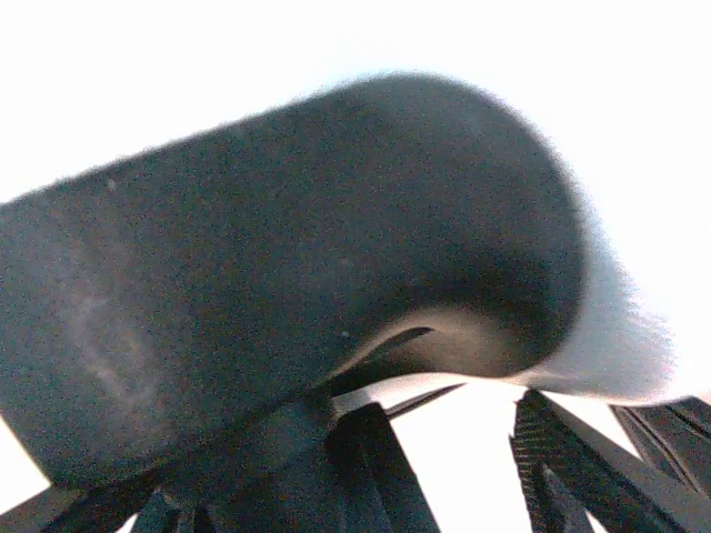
Comparing the spot at pixel column 3, row 364 and the spot at pixel column 661, row 396, the smaller distance from the camera belongs to the spot at pixel column 3, row 364.
Weighing the spot at pixel column 133, row 380 against the spot at pixel column 592, row 355 for camera distance, the nearer is the spot at pixel column 133, row 380.
The depth of the spot at pixel column 583, row 482 is 0.068 m.
In this image, the depth of the spot at pixel column 180, row 213 is roughly 0.051 m.
The camera sees the spot at pixel column 179, row 309 at a depth of 0.053 m.
The spot at pixel column 661, row 396 and the spot at pixel column 3, row 364 sit about 0.102 m from each other.
